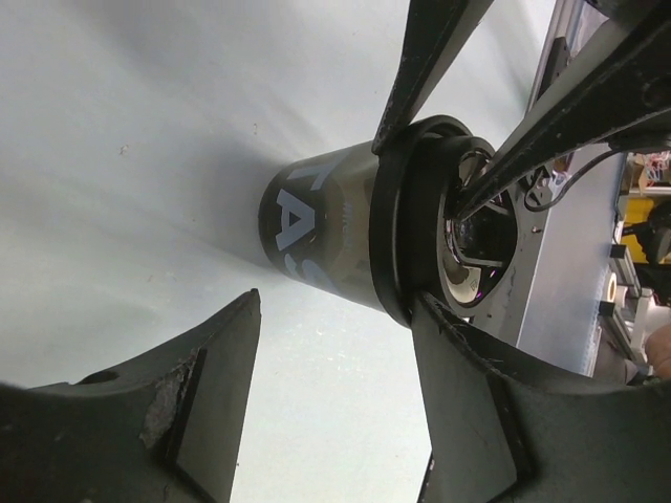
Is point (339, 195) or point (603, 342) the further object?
point (603, 342)

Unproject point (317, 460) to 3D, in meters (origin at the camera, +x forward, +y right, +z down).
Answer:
(0.261, -0.014, 0.132)

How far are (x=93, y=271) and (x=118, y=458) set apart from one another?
12.3 centimetres

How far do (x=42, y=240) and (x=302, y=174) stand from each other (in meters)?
0.106

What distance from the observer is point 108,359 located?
167 mm

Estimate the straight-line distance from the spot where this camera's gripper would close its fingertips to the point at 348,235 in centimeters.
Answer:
2.8

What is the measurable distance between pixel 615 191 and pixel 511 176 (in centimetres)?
85.7

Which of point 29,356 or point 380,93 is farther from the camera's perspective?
point 380,93

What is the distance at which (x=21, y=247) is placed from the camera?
0.144 m

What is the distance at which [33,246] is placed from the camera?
0.146 metres

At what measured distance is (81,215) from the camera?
15.6 cm

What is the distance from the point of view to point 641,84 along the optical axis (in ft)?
0.315

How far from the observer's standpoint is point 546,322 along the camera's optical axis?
56.5cm

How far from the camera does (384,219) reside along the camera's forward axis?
0.476ft

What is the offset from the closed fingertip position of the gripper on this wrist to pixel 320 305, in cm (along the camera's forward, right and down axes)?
(10.2, -1.0, 1.3)

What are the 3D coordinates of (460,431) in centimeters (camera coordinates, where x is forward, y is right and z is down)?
(9.2, 2.8, 4.0)

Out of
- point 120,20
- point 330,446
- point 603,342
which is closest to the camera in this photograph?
point 120,20

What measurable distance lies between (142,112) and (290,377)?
15.8cm

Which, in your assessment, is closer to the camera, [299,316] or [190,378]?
[190,378]

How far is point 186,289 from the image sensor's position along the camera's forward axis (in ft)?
0.620

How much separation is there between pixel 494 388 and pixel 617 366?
46.74 inches

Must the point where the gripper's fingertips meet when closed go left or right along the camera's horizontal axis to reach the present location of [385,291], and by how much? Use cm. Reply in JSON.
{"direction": "right", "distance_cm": 1.9}

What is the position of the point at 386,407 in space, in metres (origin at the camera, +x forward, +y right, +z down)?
(0.310, 0.036, 0.116)

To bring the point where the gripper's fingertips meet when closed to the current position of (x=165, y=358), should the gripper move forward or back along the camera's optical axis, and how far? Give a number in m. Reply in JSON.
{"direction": "back", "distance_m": 0.063}

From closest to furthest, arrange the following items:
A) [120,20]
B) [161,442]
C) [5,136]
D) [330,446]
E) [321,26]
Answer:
[161,442] → [5,136] → [120,20] → [321,26] → [330,446]

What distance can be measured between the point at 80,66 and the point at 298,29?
0.375 feet

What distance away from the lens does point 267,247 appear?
21.3 centimetres
